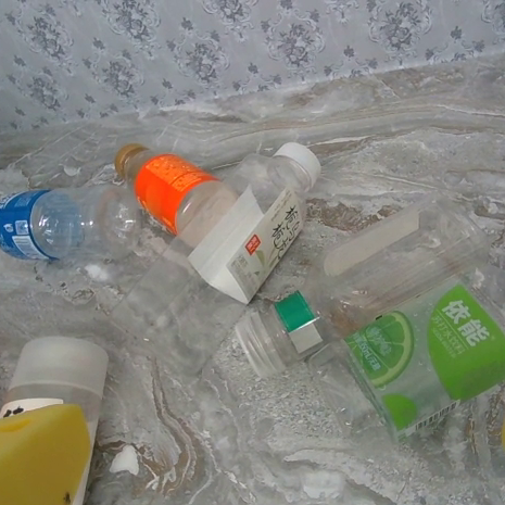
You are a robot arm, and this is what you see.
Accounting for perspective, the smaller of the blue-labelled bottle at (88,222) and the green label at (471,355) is the green label.
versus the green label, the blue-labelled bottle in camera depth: farther
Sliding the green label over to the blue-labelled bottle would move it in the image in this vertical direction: up.
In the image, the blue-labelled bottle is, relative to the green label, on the left.
